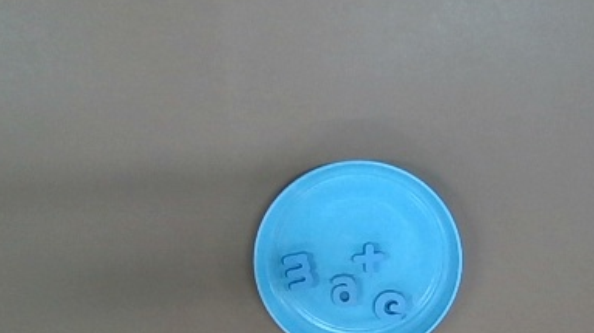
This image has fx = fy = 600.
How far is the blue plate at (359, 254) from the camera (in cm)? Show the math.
True size ~ 19.6 cm
Edges: (255, 260), (461, 260)
Apparent size = 461 - 255 = 206 px
Distance from the camera = focal length * true size / apparent size = 600 * 19.6 / 206 = 57.1 cm
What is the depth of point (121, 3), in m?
0.543
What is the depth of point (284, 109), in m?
0.564
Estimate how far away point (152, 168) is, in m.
0.573
